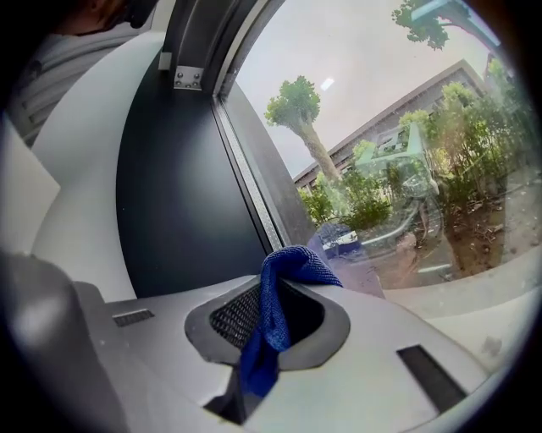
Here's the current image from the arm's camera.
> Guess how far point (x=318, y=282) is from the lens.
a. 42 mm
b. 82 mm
b. 82 mm
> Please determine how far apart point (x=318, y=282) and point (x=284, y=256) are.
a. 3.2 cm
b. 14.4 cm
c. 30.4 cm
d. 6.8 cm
a. 3.2 cm
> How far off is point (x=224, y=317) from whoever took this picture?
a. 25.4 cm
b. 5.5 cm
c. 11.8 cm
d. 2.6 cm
b. 5.5 cm
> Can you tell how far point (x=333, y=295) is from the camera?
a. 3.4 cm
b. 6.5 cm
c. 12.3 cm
b. 6.5 cm
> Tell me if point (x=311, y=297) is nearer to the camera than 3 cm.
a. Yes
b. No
b. No
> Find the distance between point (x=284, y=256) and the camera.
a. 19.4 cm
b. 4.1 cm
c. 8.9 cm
c. 8.9 cm
